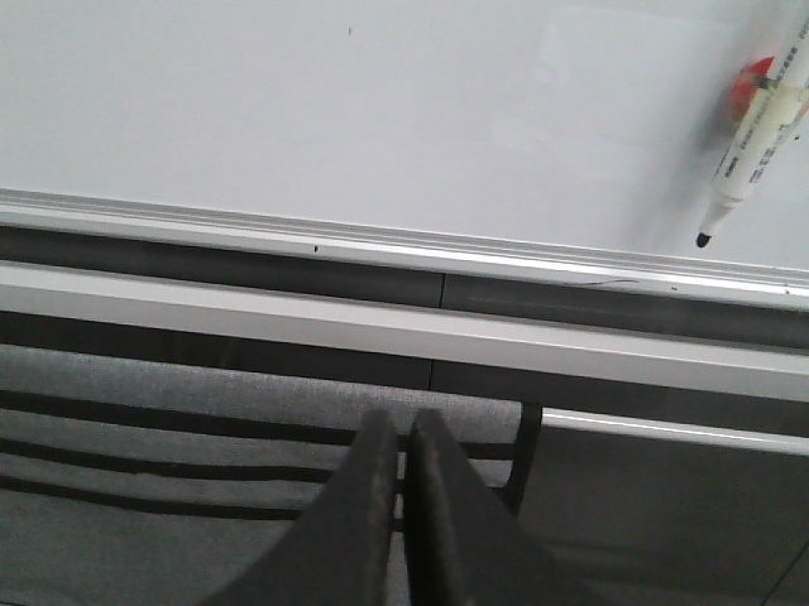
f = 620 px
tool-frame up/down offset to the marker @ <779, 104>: 52mm up
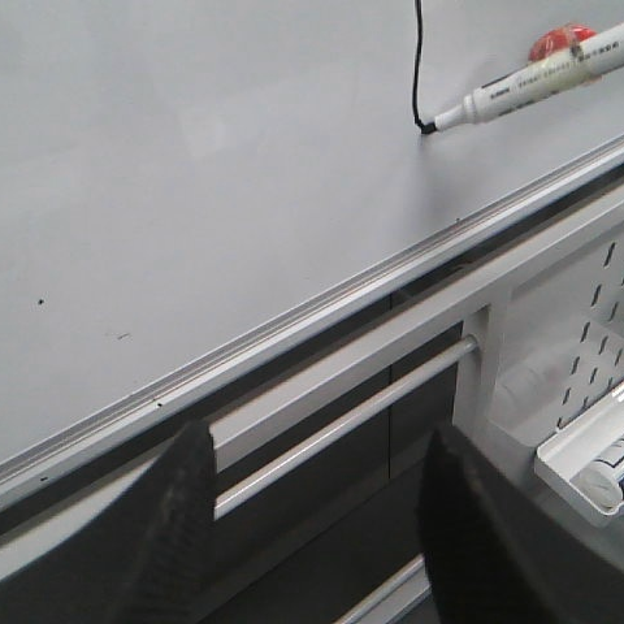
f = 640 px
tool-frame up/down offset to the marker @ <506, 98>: 52mm up
